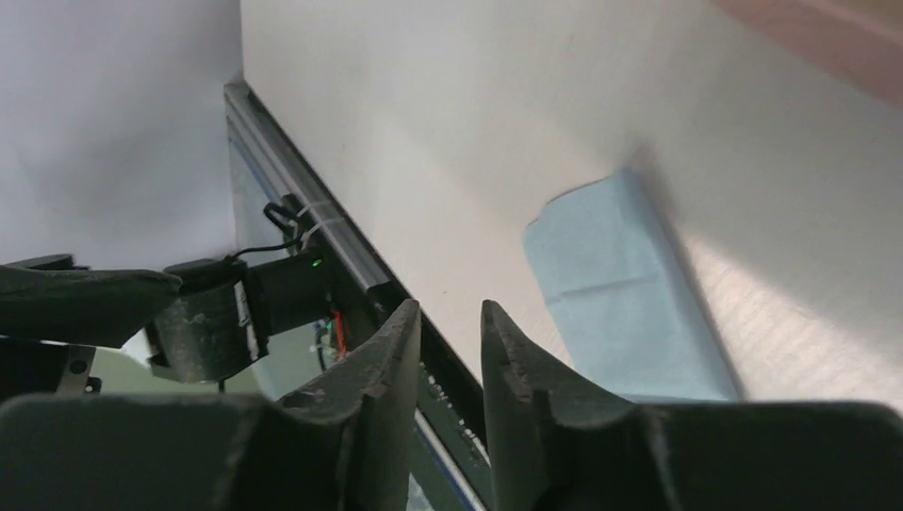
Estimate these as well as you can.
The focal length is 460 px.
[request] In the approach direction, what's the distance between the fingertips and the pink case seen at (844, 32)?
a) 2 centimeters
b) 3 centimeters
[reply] b)
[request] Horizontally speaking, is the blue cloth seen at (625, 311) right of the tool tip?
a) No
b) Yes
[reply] b)
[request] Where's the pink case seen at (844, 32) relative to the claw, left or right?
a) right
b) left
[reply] a)
